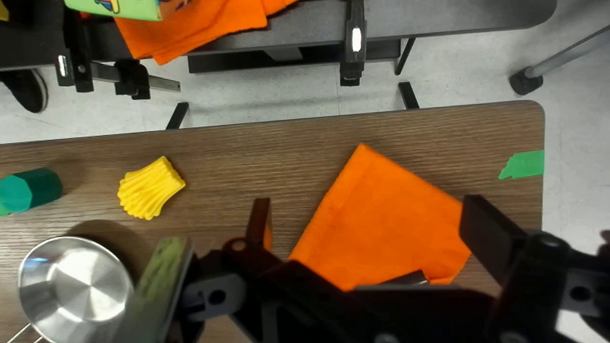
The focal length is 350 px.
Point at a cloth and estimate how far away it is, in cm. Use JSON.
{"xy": [381, 219], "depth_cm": 35.1}
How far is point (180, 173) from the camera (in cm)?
38.2
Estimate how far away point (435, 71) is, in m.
0.987
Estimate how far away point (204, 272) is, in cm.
11.1
